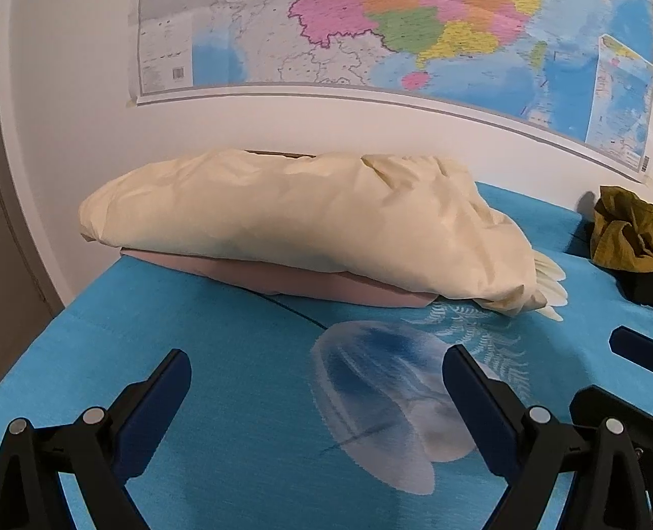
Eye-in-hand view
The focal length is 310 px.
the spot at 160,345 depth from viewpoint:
187 mm
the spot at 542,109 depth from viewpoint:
317 mm
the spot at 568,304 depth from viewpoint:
242 mm
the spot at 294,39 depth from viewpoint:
346 mm
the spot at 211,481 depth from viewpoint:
124 mm
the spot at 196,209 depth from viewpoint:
223 mm
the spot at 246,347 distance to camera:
196 mm
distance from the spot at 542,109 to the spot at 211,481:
523 mm
